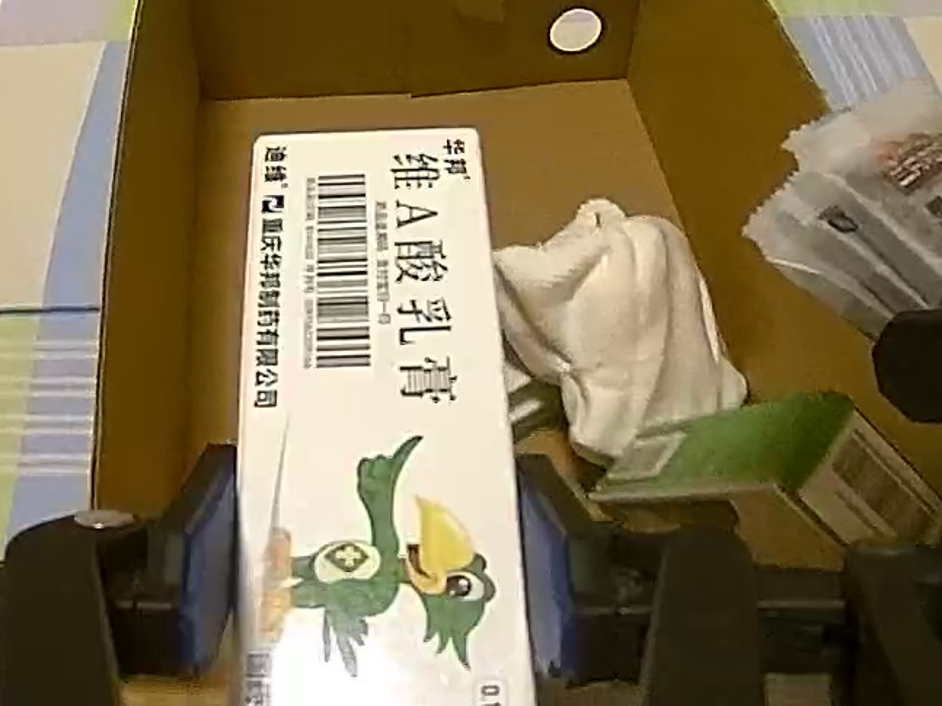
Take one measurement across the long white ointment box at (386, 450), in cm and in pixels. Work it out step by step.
Physical size: about 3.8 cm
Edge pixels: (236, 452), (512, 449)
Size in pixels = sqrt((512 - 236)^2 + (452 - 449)^2) = 276 px
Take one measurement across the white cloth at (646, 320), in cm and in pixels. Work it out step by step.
Physical size: about 6.8 cm
Edge pixels: (535, 379), (707, 289)
Size in pixels = sqrt((707 - 535)^2 + (379 - 289)^2) = 194 px
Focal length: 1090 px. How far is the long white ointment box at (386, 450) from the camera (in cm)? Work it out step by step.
Distance = focal length * physical size / size in pixels = 1090 * 3.8 / 276 = 15.0 cm
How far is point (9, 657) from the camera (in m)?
0.07
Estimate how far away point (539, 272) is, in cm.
35.1
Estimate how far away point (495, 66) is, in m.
0.51
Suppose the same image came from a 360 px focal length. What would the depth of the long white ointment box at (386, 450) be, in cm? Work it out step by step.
Distance = focal length * physical size / size in pixels = 360 * 3.8 / 276 = 5.0 cm
